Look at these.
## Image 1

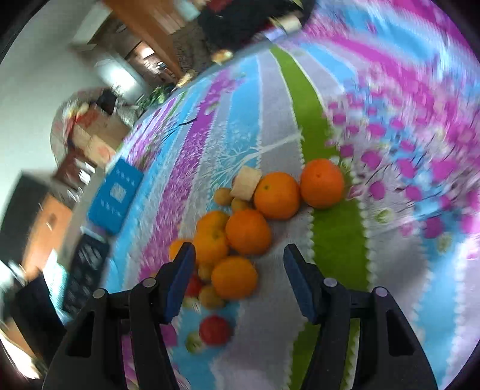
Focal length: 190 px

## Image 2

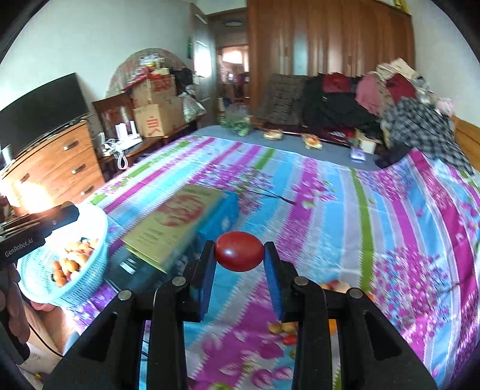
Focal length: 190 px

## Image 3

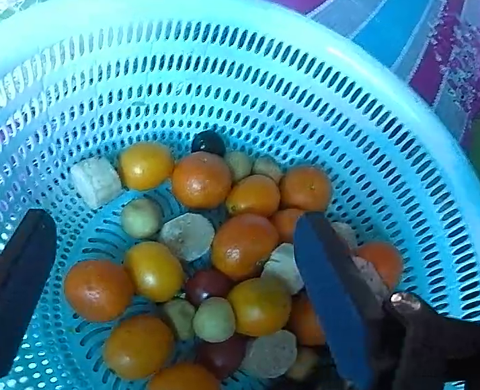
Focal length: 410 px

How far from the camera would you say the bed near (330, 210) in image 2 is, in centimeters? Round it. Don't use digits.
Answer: Fifty-seven centimetres.
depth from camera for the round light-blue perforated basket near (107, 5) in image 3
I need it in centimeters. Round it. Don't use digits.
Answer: Twenty centimetres.
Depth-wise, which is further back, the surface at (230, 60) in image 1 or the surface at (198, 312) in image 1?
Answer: The surface at (230, 60) in image 1.
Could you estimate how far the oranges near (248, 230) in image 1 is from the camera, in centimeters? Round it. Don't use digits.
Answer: Fifteen centimetres.
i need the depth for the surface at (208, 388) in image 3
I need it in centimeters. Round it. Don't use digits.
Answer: Twenty-one centimetres.
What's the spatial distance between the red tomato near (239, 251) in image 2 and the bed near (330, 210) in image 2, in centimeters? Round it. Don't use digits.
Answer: Fifty-six centimetres.
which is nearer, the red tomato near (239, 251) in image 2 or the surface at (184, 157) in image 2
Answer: The red tomato near (239, 251) in image 2.
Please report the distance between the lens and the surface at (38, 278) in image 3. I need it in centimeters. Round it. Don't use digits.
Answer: Nine centimetres.
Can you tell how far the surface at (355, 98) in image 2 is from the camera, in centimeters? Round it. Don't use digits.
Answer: One hundred seven centimetres.
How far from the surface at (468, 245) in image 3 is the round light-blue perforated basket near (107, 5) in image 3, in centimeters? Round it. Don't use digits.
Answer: Twenty-eight centimetres.
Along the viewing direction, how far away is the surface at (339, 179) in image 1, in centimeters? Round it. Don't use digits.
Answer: Thirteen centimetres.
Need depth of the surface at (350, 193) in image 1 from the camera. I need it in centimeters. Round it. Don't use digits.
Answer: Fourteen centimetres.
